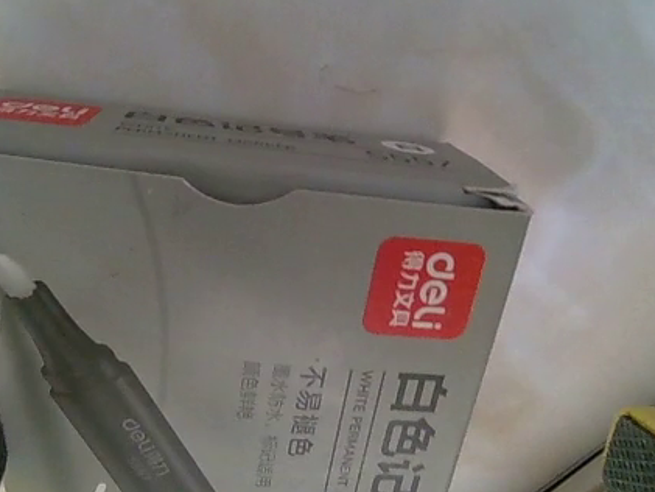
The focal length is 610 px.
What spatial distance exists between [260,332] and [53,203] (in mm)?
34

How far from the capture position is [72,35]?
10.1 centimetres

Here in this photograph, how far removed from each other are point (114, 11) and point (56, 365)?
0.193 ft

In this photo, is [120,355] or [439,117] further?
[439,117]

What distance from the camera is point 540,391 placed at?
14.8 centimetres

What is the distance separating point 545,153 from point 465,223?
0.046 meters

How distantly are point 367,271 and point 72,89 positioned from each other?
6.2 centimetres

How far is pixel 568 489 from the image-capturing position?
0.527ft

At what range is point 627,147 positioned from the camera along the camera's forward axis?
4.89 inches

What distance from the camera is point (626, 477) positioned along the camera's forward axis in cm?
9.3

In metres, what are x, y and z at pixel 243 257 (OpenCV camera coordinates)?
(-0.012, 0.002, 0.085)

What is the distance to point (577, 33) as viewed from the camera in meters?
0.113

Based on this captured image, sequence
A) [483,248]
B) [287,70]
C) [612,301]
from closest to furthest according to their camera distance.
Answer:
1. [483,248]
2. [287,70]
3. [612,301]

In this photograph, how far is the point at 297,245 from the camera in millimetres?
85

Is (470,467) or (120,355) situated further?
(470,467)

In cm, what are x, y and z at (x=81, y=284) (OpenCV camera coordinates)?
(-3.4, 0.5, 8.4)

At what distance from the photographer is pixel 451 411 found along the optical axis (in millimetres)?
99

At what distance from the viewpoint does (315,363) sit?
3.66 inches

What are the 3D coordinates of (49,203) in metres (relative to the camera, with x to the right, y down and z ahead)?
(-0.037, -0.006, 0.078)

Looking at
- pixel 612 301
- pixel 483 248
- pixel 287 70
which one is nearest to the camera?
pixel 483 248

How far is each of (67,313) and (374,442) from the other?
2.03 inches

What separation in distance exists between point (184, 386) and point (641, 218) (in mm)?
100

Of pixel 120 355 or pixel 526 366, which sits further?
pixel 526 366
